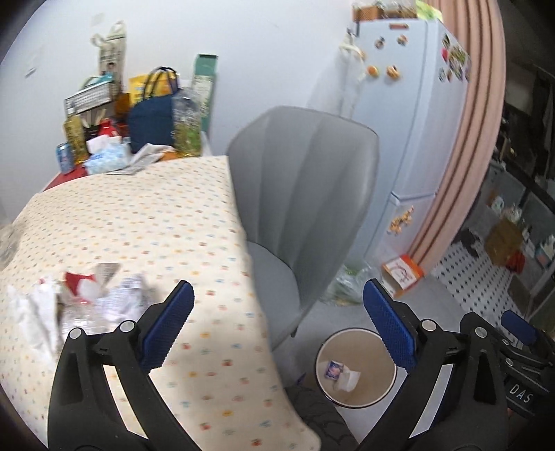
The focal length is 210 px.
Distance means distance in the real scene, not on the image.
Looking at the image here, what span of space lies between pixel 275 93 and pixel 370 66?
49.6cm

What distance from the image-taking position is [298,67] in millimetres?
869

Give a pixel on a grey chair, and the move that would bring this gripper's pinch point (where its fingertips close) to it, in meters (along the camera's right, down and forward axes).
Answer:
(305, 194), offset (0.078, -0.109, 0.449)

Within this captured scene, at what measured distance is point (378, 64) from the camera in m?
0.71

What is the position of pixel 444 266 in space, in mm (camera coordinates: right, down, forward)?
(1361, 366, 1317)

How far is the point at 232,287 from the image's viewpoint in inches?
9.72

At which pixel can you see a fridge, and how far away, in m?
(409,121), 0.687 m

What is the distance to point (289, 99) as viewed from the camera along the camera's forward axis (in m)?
0.97

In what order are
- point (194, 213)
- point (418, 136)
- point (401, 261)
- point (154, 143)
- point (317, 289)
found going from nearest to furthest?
point (194, 213)
point (317, 289)
point (154, 143)
point (418, 136)
point (401, 261)

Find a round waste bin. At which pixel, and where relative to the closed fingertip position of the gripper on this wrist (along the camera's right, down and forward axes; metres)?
(356, 369), offset (0.281, 0.493, 0.459)

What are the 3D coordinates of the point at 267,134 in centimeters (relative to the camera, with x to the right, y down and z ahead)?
(-3.0, -27.0, 62.0)

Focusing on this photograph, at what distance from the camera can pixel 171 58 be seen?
0.65 metres

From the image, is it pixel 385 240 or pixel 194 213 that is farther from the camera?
pixel 385 240

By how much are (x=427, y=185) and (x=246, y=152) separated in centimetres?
91.2

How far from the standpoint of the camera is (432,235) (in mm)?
1070

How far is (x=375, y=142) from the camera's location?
1.429 feet

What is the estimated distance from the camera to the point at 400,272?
3.687 ft

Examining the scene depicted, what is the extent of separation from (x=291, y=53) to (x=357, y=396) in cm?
144.5

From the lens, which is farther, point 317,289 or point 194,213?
point 317,289

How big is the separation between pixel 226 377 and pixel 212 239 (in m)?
0.20

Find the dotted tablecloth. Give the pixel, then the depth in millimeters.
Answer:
[139, 222], 319 millimeters

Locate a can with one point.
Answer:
[64, 158]
